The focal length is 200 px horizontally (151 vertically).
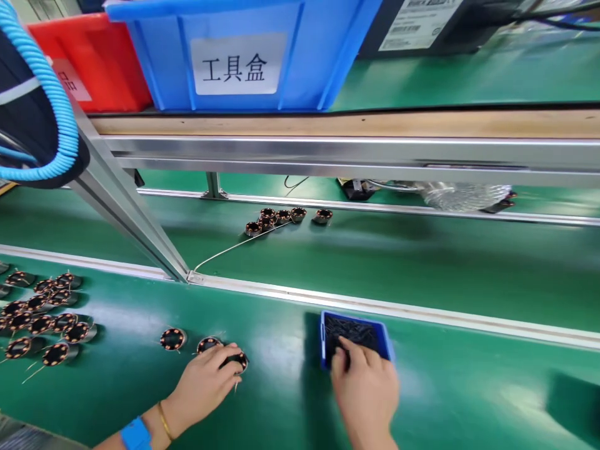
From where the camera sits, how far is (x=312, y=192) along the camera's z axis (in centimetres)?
89.9

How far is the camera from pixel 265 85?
0.121 meters

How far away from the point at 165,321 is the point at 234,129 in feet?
1.809

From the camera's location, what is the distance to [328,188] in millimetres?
910

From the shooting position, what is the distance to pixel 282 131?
0.489ft

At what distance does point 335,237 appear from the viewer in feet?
2.470

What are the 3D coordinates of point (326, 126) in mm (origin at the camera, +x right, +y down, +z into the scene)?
(15, -87, 152)

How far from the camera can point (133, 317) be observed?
377mm

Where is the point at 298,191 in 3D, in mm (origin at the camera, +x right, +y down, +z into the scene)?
(-9, -186, 890)

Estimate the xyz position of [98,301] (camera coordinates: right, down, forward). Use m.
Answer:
(-0.513, 0.282, 0.371)

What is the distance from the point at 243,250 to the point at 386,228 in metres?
0.484

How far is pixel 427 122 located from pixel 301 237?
1.880 ft

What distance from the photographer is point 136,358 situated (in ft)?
1.119

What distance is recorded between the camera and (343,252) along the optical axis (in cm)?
73.0

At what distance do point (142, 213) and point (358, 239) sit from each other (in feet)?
2.225

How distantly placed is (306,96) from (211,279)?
53.4cm

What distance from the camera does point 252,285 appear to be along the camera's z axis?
53.1 cm
